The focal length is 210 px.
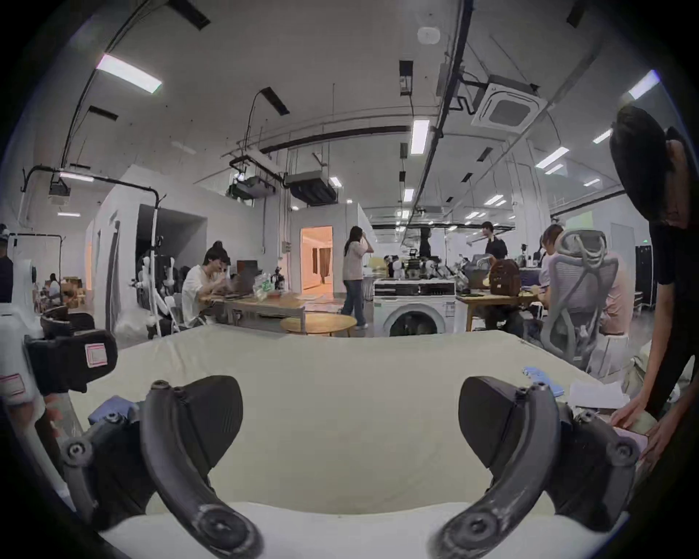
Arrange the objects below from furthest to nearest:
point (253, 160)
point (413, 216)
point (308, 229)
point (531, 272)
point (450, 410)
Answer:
point (413, 216) → point (308, 229) → point (253, 160) → point (531, 272) → point (450, 410)

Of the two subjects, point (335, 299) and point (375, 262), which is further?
point (375, 262)

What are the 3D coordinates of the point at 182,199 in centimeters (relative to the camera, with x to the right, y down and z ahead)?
(-376.7, -180.5, 345.1)

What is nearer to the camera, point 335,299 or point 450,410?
point 450,410

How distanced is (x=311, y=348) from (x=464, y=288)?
1.226 metres

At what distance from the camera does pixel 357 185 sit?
7703 millimetres

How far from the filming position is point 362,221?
682.8 centimetres

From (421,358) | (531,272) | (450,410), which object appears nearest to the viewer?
(450,410)

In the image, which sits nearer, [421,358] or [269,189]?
[421,358]

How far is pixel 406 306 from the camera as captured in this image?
138.2 cm

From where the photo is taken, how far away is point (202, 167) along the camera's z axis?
5.164 m

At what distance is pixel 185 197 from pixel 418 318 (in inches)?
204.96

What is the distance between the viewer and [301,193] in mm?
5445

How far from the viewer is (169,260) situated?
7.576ft

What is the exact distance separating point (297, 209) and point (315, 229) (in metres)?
0.946

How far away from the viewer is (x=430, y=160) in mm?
4322

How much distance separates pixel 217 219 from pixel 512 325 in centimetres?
601.4

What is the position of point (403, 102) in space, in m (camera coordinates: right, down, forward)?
(1.340, -4.425, 3.786)

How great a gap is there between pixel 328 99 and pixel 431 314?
5428 mm

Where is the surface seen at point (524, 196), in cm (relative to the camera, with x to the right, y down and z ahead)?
(525.7, -251.4, 442.3)

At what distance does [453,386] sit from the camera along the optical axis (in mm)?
540

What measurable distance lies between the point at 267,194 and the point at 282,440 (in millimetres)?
6608

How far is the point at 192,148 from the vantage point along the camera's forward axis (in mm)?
4486
